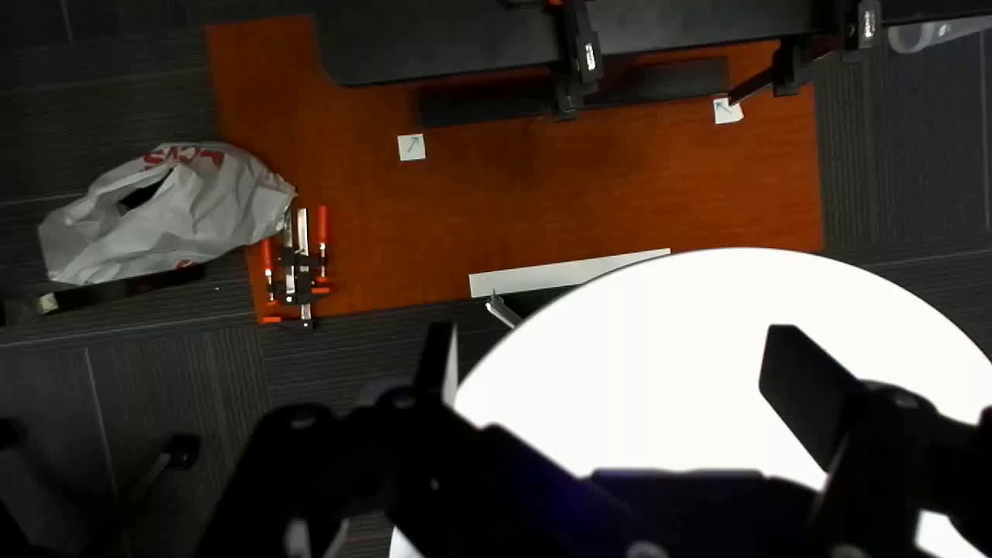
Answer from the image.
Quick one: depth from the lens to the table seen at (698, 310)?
Somewhere near 47.6 centimetres.

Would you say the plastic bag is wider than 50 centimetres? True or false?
false

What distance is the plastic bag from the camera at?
That's 89.6 centimetres.

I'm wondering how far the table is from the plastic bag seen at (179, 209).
It's about 80.4 centimetres.

